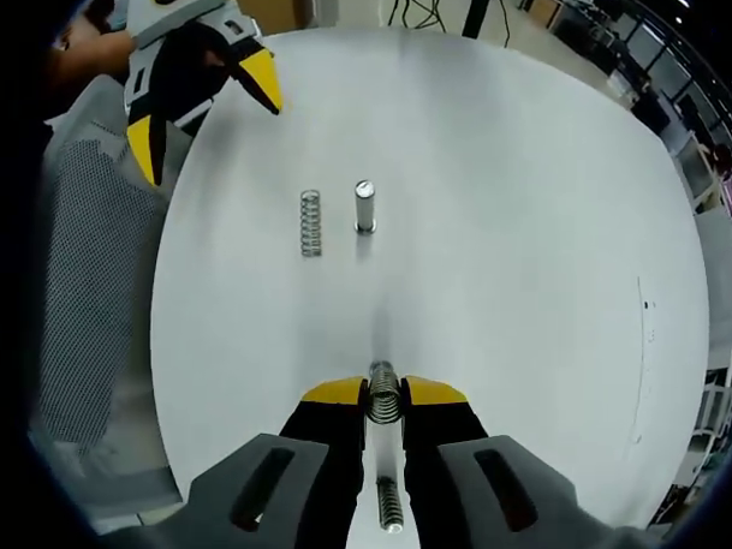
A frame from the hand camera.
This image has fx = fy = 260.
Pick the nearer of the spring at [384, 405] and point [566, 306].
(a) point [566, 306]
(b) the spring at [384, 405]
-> b
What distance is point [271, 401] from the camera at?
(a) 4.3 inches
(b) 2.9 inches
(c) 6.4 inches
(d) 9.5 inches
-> c
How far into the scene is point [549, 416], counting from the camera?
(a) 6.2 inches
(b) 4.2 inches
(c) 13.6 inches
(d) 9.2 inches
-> a
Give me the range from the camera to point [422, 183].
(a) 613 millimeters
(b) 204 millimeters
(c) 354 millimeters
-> b
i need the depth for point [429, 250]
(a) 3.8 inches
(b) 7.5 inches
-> b
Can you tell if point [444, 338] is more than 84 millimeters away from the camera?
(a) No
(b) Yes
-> b
